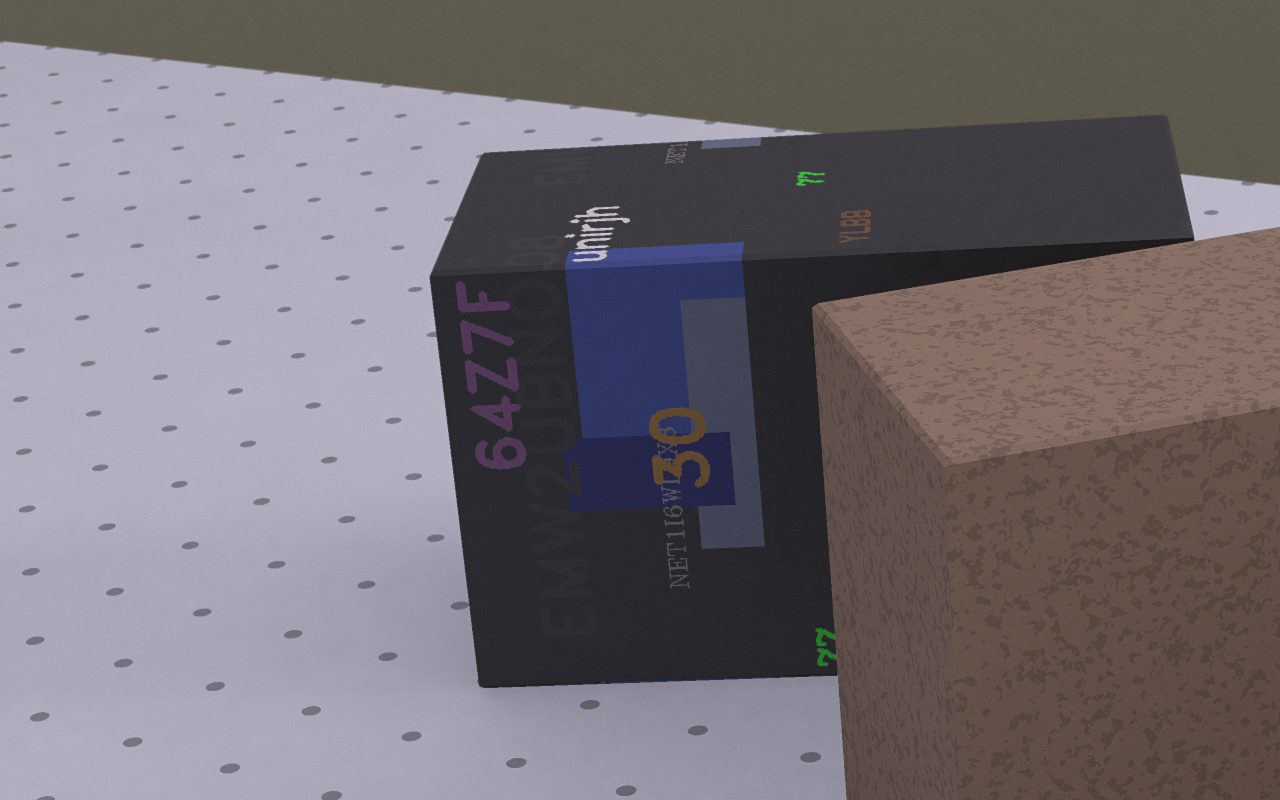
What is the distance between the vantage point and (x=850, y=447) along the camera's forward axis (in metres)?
0.435

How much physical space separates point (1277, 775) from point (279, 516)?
255 mm

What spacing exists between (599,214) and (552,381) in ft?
0.107

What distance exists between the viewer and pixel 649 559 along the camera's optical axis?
526 mm

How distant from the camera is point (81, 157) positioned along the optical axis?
0.848 meters

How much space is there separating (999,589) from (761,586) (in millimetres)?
132

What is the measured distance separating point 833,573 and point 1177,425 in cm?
7.9

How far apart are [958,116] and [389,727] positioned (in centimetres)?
259.3

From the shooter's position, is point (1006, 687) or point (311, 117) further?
point (311, 117)

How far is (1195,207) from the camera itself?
28.88 inches

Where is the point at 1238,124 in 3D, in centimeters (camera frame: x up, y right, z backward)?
(26.6, 57.7, -297.5)

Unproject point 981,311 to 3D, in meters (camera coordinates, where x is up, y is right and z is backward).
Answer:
(0.012, 0.048, -0.434)

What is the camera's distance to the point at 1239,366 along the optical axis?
408mm

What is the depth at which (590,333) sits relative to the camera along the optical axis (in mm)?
510

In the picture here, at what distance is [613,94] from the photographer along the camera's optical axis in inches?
127.79

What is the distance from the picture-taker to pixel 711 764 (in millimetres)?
508

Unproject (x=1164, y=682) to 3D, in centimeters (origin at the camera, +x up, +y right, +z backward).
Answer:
(-3.7, 6.9, -40.8)

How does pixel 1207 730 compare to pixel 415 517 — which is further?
pixel 415 517

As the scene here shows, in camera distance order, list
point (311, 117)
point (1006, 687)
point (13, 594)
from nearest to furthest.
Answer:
1. point (1006, 687)
2. point (13, 594)
3. point (311, 117)

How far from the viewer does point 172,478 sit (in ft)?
2.090

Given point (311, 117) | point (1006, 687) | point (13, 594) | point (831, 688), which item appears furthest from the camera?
point (311, 117)

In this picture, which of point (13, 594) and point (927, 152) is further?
point (13, 594)
